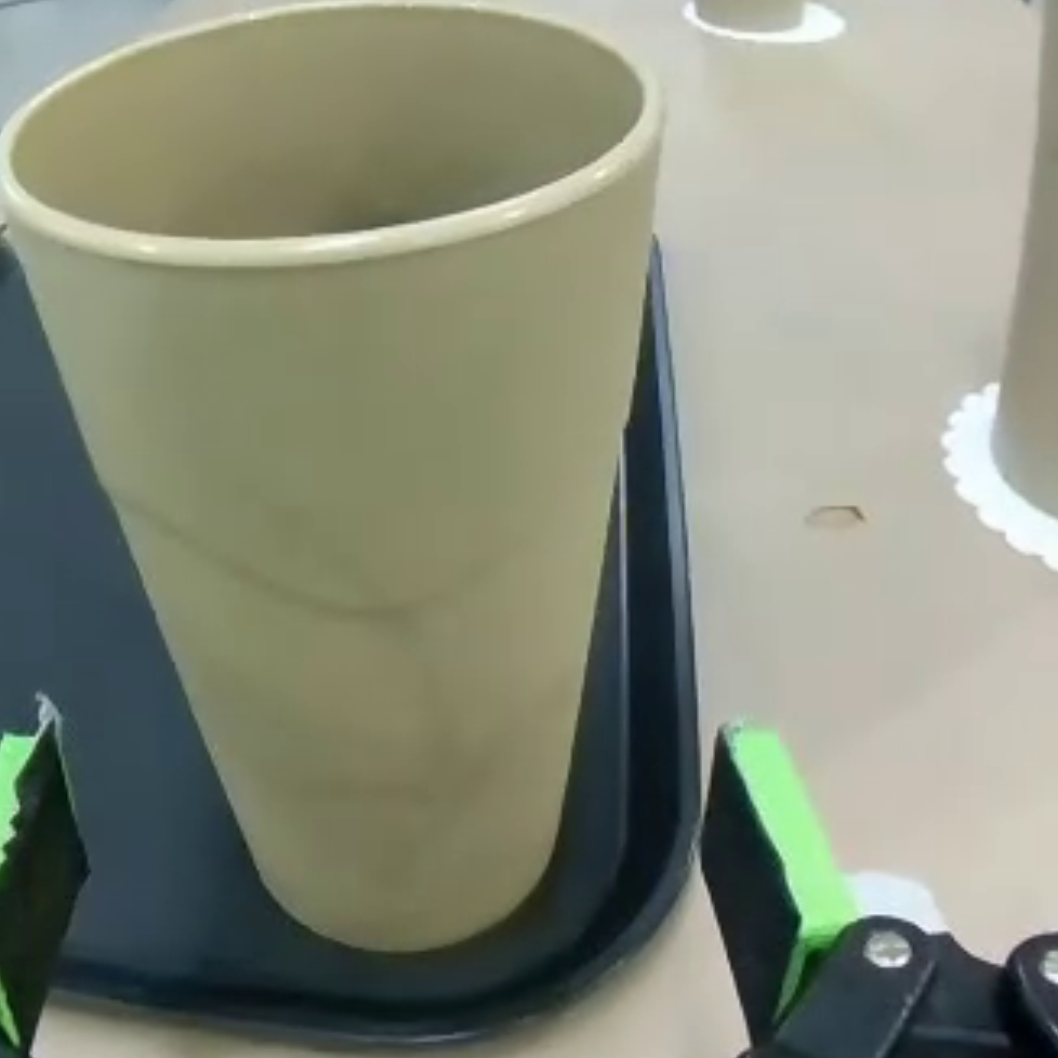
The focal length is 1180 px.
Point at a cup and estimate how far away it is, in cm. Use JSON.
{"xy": [332, 241], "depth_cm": 11.1}
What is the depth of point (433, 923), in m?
0.21
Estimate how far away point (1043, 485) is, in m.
0.29
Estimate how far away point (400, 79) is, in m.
0.18
